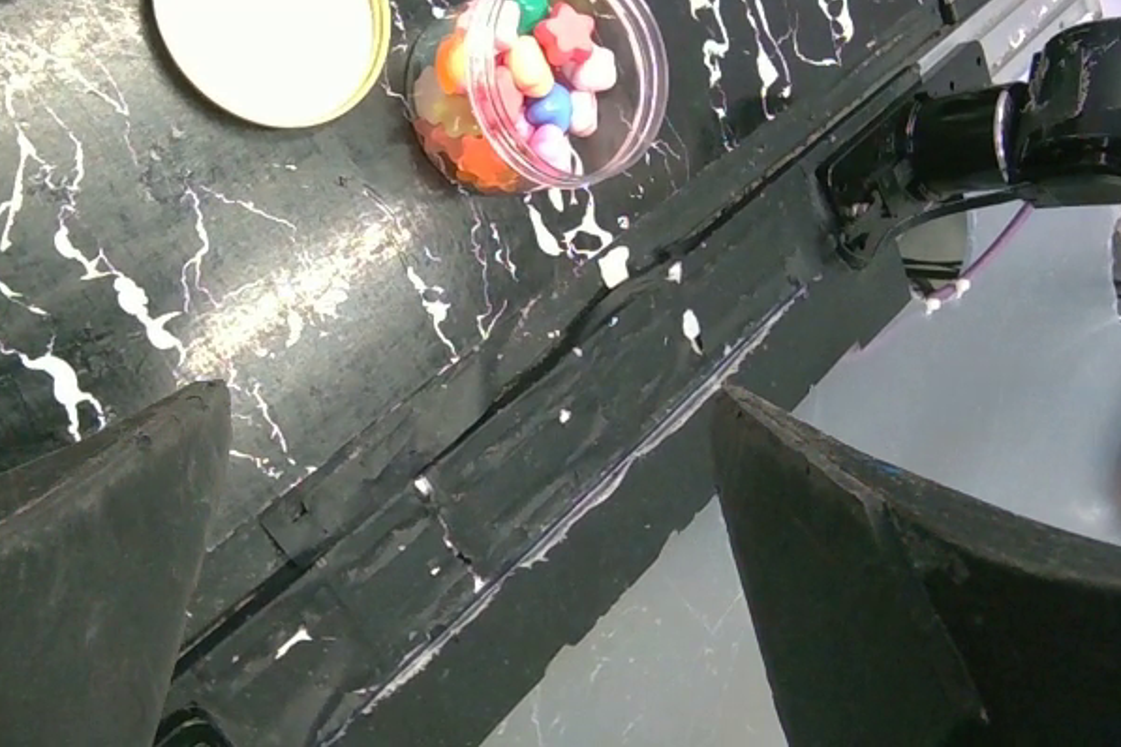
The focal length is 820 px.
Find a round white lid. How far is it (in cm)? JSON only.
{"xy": [269, 6], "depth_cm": 29.1}
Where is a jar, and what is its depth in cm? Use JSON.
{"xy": [536, 70], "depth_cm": 30.5}
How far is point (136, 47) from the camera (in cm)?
26.9
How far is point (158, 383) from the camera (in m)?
0.28
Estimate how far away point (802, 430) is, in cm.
11.5
